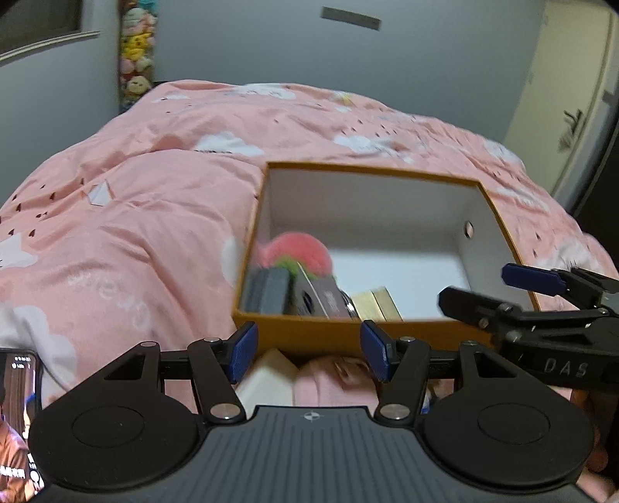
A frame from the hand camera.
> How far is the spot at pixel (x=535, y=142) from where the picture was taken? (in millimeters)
1734 millimeters
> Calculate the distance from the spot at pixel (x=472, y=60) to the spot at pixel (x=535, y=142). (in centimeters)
86 centimeters
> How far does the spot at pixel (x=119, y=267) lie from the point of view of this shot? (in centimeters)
21 centimeters
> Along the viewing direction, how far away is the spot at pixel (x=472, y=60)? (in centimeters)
166 centimeters
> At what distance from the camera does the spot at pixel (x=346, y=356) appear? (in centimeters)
27 centimeters
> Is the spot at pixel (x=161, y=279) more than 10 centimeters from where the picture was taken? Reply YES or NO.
YES
